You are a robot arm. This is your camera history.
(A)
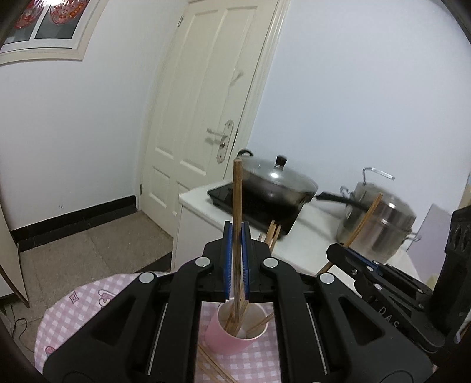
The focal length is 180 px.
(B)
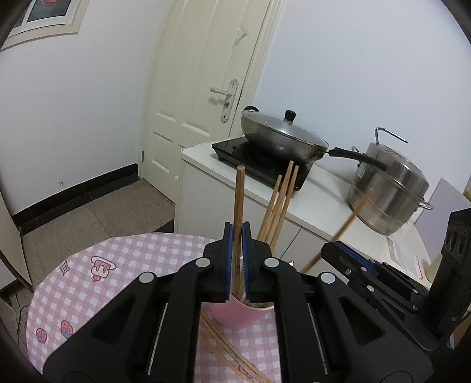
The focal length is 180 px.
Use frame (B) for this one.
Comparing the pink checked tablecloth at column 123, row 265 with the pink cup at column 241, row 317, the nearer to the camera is the pink cup.
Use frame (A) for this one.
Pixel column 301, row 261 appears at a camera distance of 43 cm.
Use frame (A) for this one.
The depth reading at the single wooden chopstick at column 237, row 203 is 12 cm.
